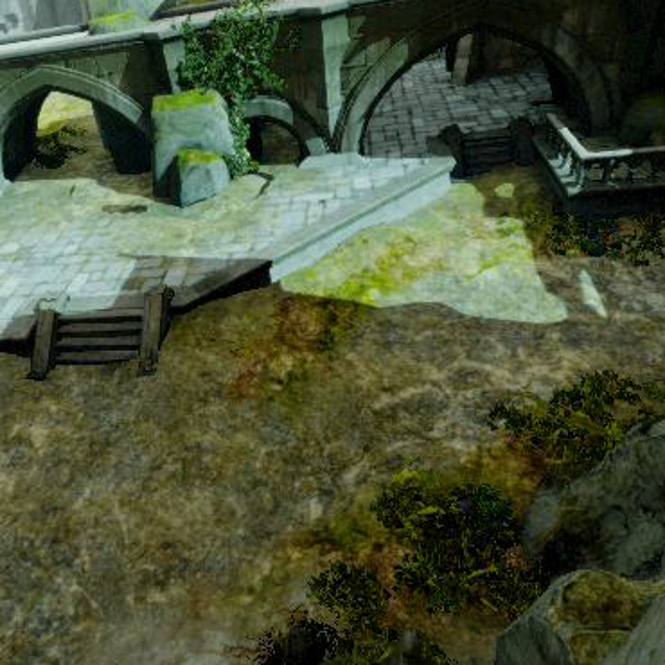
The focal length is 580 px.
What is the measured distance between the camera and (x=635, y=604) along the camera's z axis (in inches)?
192

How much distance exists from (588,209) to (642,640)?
16451 mm

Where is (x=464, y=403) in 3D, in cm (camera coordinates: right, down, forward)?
(276, 155, 1305)

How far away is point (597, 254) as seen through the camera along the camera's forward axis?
662 inches

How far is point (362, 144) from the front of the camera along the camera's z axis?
20.8 metres

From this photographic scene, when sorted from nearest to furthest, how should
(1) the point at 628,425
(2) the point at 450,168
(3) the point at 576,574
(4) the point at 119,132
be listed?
(3) the point at 576,574 → (1) the point at 628,425 → (2) the point at 450,168 → (4) the point at 119,132

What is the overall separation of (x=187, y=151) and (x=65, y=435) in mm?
10676

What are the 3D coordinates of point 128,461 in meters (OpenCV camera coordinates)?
(-4.33, 2.72, 11.59)

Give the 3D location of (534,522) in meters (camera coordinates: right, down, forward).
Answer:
(3.08, 2.98, 9.57)

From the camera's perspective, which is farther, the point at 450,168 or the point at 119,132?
the point at 119,132

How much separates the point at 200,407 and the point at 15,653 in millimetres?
5833

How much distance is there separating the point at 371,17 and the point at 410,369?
1144 cm

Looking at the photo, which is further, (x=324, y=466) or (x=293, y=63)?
(x=293, y=63)

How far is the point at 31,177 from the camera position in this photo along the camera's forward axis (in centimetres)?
2267

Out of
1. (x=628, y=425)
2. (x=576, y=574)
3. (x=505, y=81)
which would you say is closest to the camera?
(x=576, y=574)

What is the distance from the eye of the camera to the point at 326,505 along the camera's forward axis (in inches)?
443

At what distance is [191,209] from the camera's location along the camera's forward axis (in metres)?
18.7

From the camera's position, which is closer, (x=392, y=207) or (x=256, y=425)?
(x=256, y=425)

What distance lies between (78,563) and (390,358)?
8.23 m

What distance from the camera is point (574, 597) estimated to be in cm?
496

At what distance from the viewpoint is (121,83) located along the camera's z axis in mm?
19293

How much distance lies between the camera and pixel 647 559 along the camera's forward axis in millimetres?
7804

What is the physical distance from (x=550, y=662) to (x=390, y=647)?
12.0 ft
